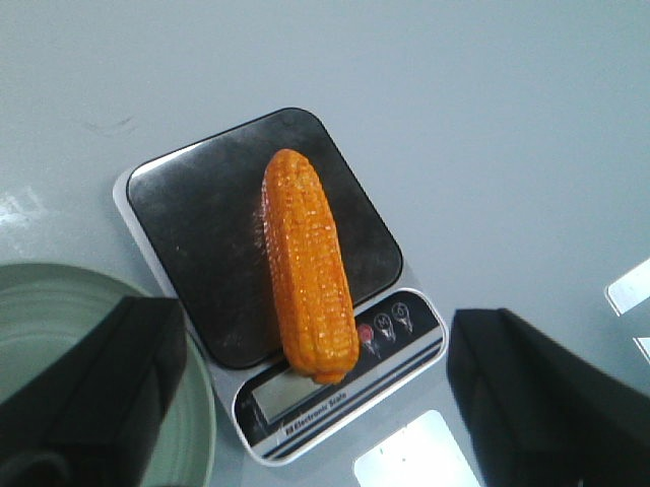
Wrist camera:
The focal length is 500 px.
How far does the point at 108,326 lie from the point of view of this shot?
3.8 in
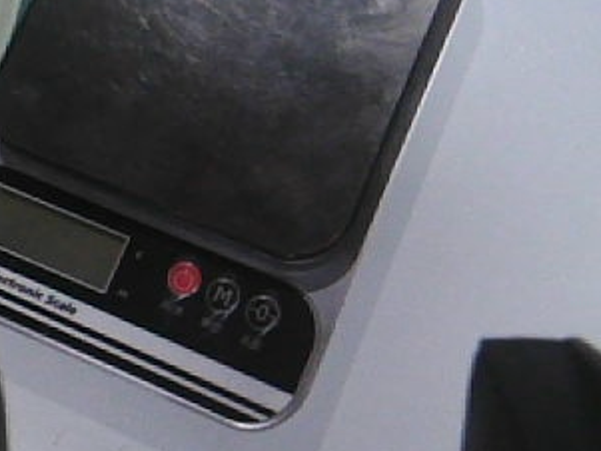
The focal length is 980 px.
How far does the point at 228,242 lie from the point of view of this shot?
12.9 in
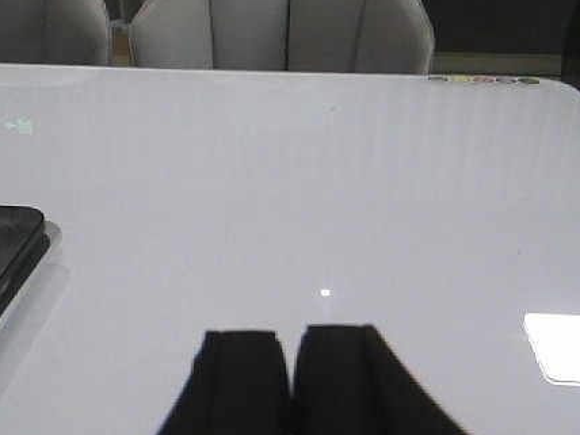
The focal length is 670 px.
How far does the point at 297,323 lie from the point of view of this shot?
16.4 in
